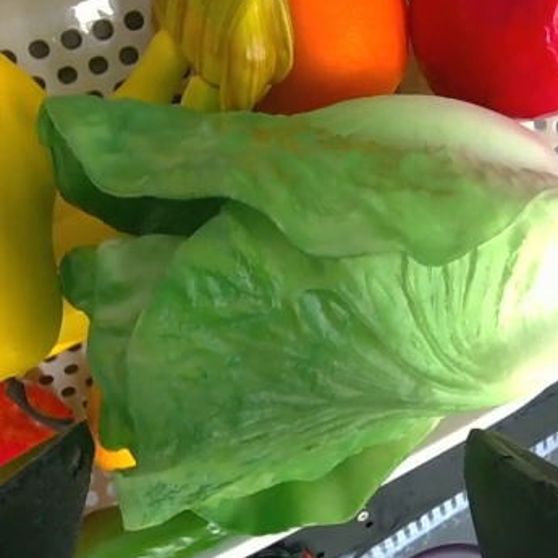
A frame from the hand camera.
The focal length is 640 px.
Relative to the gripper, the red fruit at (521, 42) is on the right.
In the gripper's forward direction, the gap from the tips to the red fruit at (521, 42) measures 0.104 m.
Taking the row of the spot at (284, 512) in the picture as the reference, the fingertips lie above it.
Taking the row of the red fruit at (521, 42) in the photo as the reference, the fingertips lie below it.
